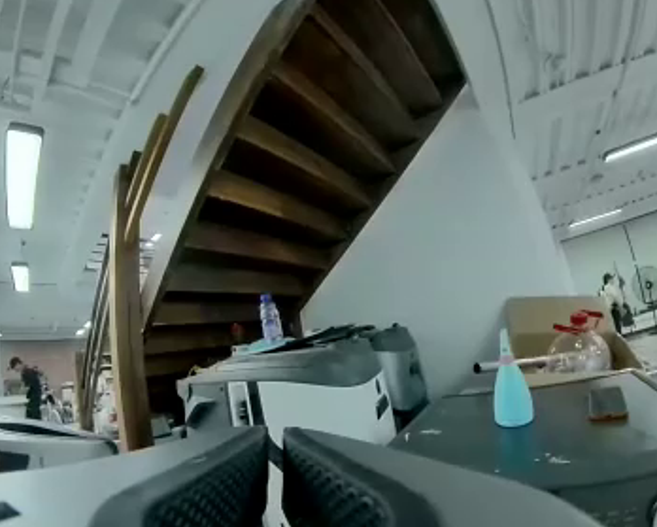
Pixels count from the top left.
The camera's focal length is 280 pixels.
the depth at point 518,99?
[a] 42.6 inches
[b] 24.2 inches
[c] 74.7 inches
[c] 74.7 inches
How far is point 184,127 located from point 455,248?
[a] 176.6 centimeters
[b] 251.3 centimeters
[a] 176.6 centimeters
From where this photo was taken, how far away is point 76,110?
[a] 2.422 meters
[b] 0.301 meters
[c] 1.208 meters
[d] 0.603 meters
[c] 1.208 meters
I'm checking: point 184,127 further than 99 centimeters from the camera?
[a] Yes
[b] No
[a] Yes
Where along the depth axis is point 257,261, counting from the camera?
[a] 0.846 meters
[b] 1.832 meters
[b] 1.832 meters
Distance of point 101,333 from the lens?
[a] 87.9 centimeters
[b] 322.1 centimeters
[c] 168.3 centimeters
[c] 168.3 centimeters
